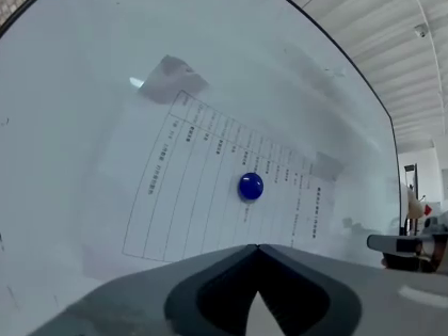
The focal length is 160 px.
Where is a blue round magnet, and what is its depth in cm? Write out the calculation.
Position in the image: (251, 186)
Edges: (250, 173), (250, 200)
Size in the image = 200 - 173 = 27 px
Real size ≈ 2.7 cm
Distance from the camera = focal length · real size / size in the image = 160 · 2.7 / 27 = 16.0 cm
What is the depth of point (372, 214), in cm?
34.4
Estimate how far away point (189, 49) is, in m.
0.154
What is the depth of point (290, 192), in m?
0.201
